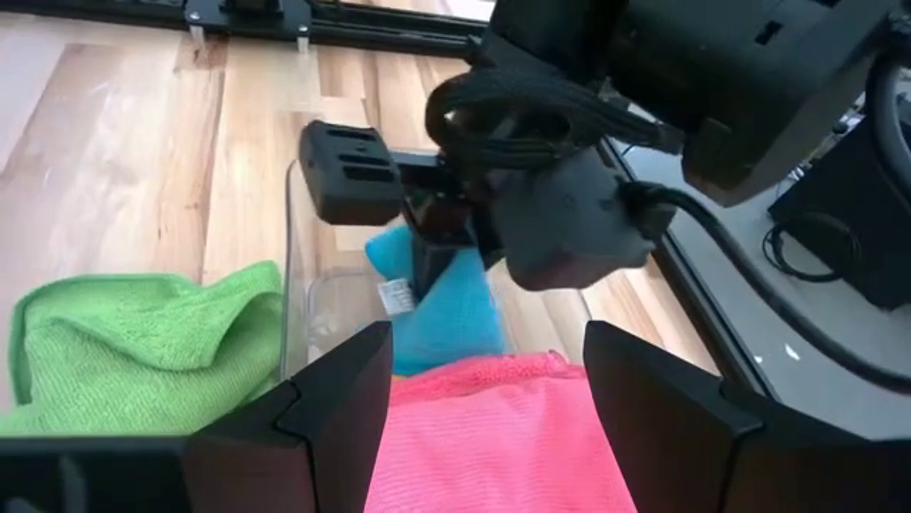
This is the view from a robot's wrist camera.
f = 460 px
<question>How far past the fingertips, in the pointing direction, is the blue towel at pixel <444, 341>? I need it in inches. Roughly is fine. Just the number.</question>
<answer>5</answer>
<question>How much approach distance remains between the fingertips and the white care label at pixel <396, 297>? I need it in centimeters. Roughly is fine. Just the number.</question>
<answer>15</answer>
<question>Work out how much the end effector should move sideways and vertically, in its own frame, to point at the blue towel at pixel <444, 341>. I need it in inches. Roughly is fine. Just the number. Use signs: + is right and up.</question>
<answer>-1, -3</answer>
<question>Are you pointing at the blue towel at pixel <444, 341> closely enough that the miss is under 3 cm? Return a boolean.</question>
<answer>false</answer>
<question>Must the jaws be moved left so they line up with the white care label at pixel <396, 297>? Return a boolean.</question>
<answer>true</answer>
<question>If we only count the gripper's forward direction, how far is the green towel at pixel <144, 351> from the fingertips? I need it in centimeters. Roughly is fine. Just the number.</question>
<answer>11</answer>
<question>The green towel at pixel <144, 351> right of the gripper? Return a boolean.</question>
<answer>false</answer>
